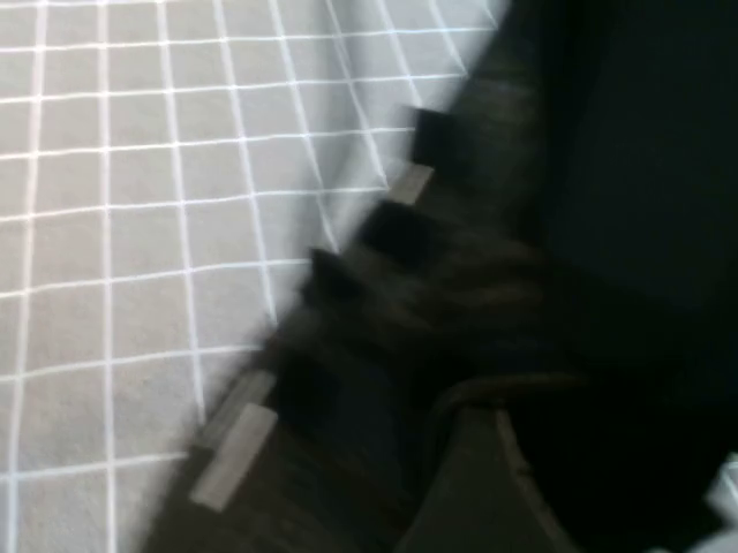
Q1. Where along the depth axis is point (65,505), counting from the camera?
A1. approximately 29.0 centimetres

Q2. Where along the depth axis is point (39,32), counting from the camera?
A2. approximately 46.0 centimetres

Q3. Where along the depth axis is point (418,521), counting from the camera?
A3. approximately 7.4 centimetres

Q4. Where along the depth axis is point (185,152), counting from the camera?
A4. approximately 40.9 centimetres

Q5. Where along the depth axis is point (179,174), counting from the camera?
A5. approximately 39.9 centimetres

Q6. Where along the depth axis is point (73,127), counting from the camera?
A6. approximately 41.4 centimetres

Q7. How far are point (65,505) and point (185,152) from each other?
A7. approximately 20.8 centimetres

